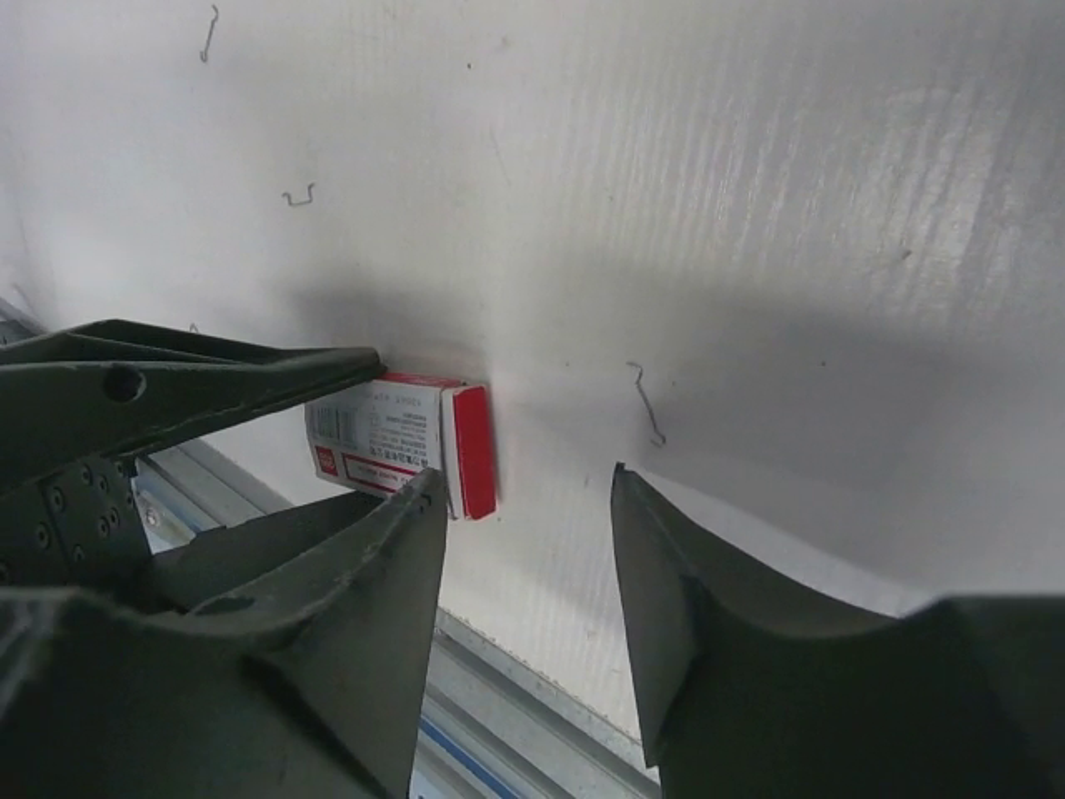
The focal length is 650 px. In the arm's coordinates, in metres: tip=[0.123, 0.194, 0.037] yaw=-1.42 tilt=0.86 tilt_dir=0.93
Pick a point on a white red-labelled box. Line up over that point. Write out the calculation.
White red-labelled box: pixel (393, 425)
Spot straight below the gripper: (583, 452)
Error right in the image ≈ -0.058 m
Error up in the image ≈ -0.002 m
Image right, in the arm's axes = (cos(yaw), sin(yaw)) = (cos(-1.42), sin(-1.42)) = (0.150, -0.989)
Image up, in the arm's axes = (-sin(yaw), cos(yaw)) = (0.989, 0.150)
Move = error right × image right + error up × image up = -0.058 × (0.150, -0.989) + (-0.002) × (0.989, 0.150) = (-0.011, 0.057) m
Target = tip + move = (0.123, 0.194) + (-0.011, 0.057) = (0.112, 0.251) m
Distance to move = √((-0.011)² + 0.057²) = 0.058 m
Lined up before the move (within 0.02 m)? 0.058 ≥ 0.02, so no
